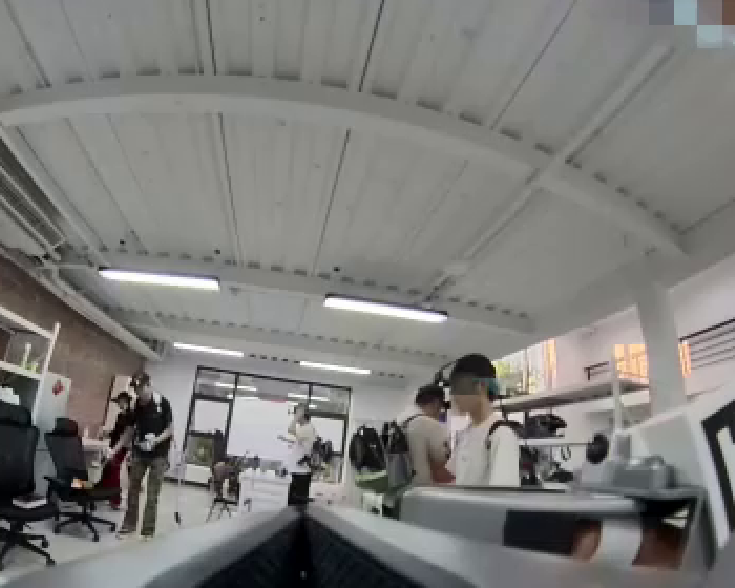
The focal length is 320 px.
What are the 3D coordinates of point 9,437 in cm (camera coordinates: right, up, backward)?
(-259.3, -94.0, -122.3)

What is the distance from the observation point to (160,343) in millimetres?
4414

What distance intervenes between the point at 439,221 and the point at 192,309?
345.6 cm

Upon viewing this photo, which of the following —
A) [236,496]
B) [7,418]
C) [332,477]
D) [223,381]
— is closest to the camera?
[7,418]

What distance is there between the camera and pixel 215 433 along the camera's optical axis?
407.1 cm

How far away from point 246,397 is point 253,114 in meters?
4.151

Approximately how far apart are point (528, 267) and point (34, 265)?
4798mm

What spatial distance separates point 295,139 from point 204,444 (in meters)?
4.317

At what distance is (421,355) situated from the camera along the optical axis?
5250 millimetres

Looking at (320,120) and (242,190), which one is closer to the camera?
(320,120)

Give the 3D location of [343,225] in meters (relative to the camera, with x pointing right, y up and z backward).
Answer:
(-0.177, 0.532, -2.496)

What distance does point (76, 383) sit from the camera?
3.077 m

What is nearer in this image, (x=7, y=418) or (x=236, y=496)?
(x=7, y=418)

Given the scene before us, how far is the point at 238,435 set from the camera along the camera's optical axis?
416.0 cm

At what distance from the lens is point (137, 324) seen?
4.063 meters

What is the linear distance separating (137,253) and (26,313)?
150.9cm

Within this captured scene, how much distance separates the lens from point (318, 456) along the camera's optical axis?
3438 mm

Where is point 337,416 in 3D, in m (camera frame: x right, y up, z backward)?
(-0.440, -1.953, -4.792)

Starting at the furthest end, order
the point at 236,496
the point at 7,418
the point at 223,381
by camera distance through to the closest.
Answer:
the point at 223,381 > the point at 236,496 > the point at 7,418

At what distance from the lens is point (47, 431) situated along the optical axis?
6.220 feet

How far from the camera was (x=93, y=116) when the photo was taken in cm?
139.2

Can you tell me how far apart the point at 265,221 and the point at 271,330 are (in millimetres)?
2554

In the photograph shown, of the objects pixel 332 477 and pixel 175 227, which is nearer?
pixel 175 227
